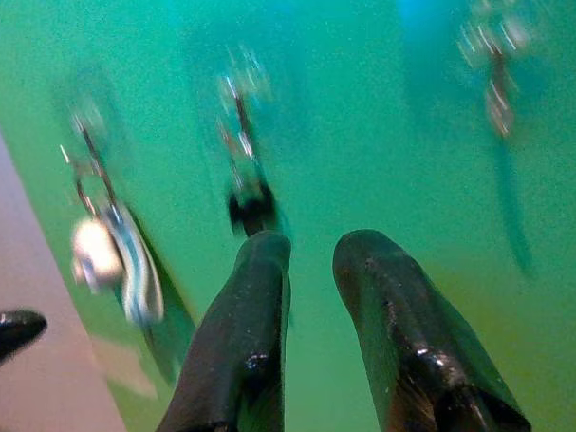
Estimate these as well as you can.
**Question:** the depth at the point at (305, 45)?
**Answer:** The distance from the camera to the point at (305, 45) comes out to 5.4 inches.

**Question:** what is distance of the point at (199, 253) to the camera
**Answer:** Along the camera's viewing axis, the point at (199, 253) is 8.0 inches out.

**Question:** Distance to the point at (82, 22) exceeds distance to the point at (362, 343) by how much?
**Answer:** Behind the point at (362, 343), at a greater camera distance, sits the point at (82, 22), by 4.0 inches.

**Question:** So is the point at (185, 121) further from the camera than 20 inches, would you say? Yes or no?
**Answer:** No

